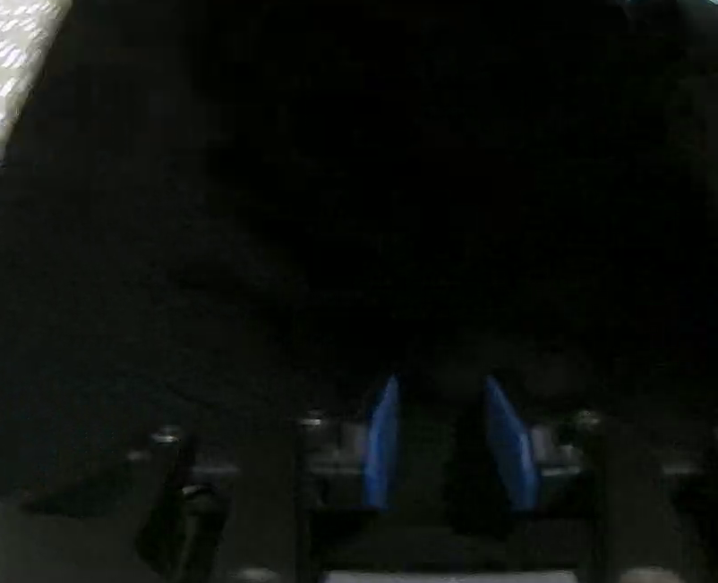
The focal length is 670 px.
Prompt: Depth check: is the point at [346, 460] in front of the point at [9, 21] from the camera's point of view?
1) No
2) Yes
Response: 2)

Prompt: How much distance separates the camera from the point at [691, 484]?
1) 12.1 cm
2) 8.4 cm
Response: 2)

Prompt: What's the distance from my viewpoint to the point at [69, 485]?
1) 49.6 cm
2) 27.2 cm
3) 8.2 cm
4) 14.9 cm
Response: 3)

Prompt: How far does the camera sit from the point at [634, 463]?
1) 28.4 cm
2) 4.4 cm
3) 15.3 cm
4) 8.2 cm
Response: 4)

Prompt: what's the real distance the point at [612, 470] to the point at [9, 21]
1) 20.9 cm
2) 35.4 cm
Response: 2)

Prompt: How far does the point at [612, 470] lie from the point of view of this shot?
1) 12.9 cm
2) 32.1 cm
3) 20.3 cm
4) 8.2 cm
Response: 4)

